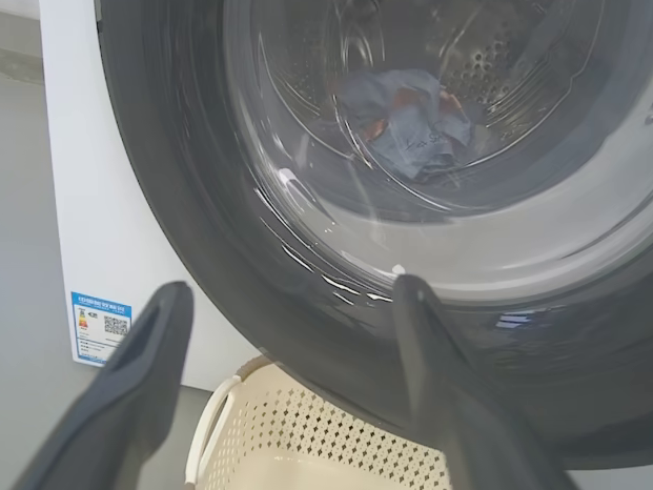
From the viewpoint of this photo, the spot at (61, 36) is 0.365 m away.
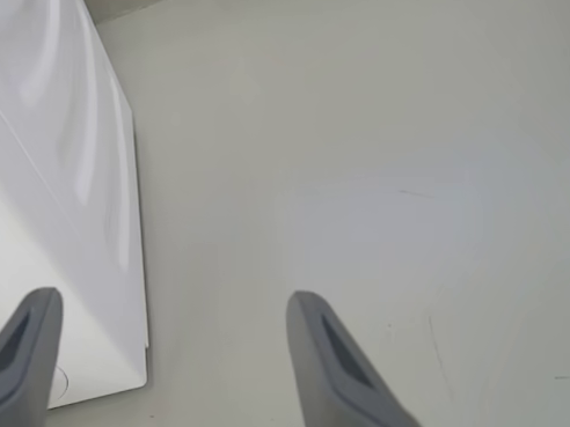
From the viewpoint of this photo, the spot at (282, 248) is 0.516 m away.
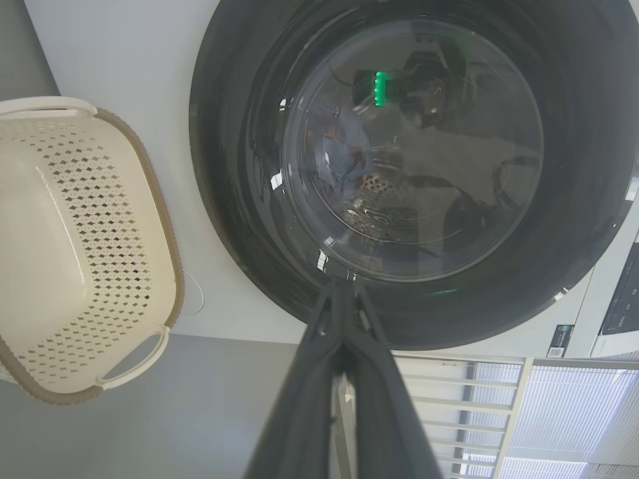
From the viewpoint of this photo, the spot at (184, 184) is 0.431 m away.
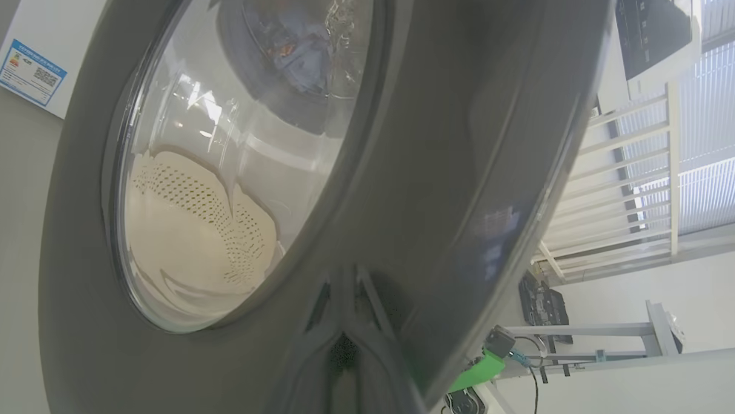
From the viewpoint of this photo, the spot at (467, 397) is 0.601 m away.
